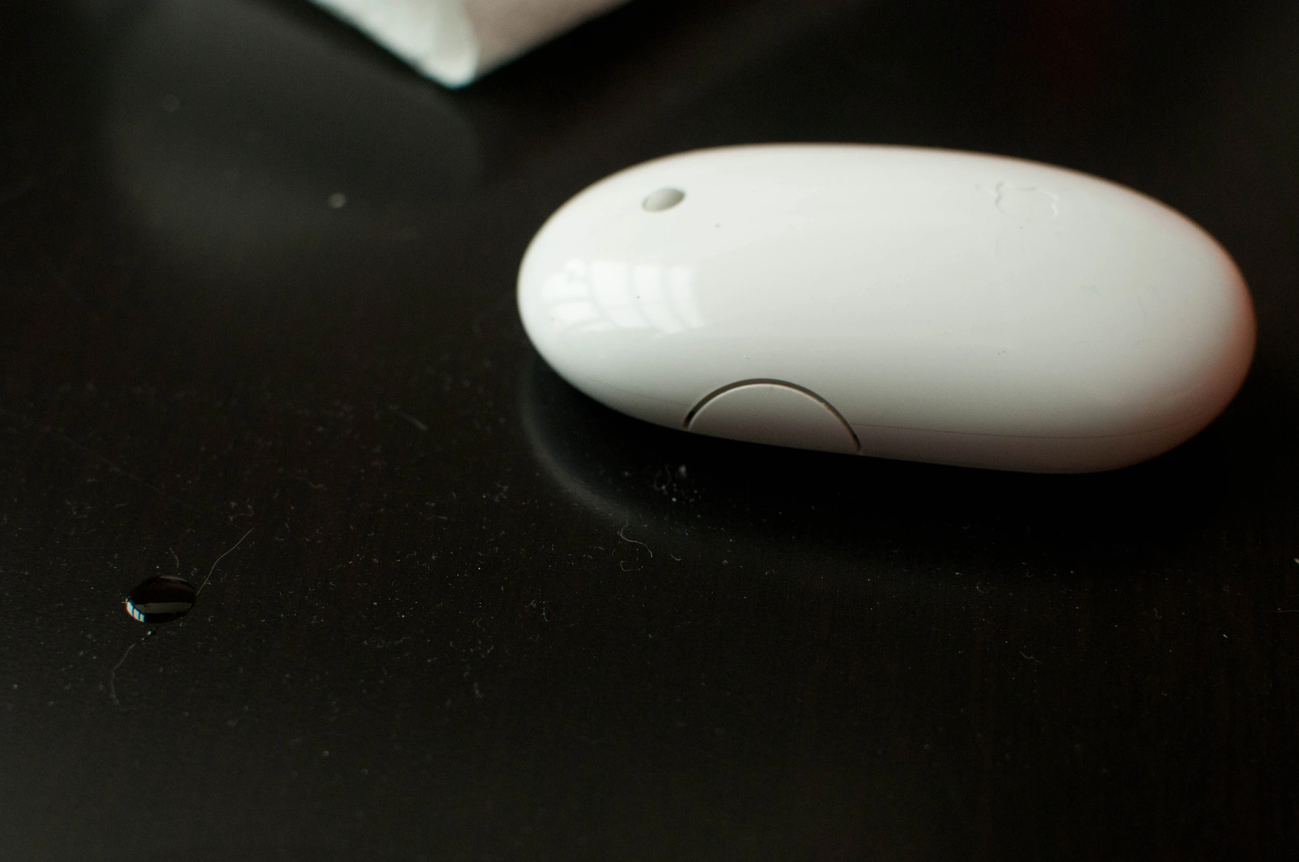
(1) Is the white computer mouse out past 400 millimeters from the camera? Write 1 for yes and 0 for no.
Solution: 0
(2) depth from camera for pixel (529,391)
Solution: Close to 250 millimeters.
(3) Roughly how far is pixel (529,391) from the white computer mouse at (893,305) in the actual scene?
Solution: The distance is about 67 millimeters.
